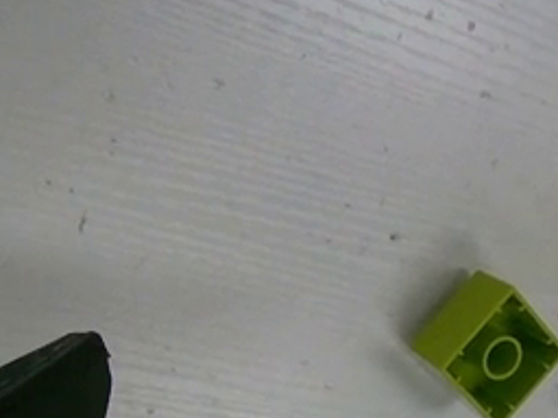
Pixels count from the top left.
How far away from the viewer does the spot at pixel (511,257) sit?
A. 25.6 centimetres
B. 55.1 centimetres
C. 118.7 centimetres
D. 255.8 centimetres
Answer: A
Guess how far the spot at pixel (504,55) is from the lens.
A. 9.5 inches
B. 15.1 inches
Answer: A
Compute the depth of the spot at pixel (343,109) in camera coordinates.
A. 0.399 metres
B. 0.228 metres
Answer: B
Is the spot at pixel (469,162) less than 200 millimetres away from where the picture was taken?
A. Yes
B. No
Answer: B
